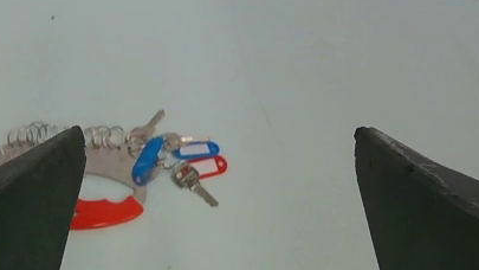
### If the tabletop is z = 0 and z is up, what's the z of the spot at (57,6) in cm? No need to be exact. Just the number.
0

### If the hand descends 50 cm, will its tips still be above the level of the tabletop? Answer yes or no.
No

